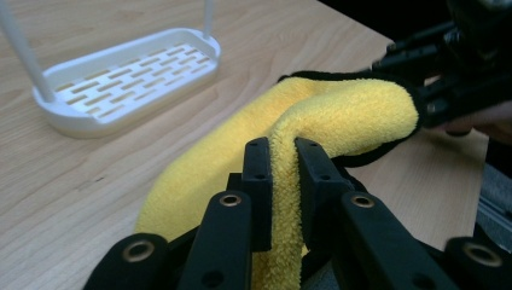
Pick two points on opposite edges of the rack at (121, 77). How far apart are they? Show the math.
Physical size ≈ 15.0 cm
Edges: (25, 68), (216, 68)
Apparent size = 216 - 25 = 191 px
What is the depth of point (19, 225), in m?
0.16
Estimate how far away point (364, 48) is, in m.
0.40
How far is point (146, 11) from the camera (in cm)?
33.4
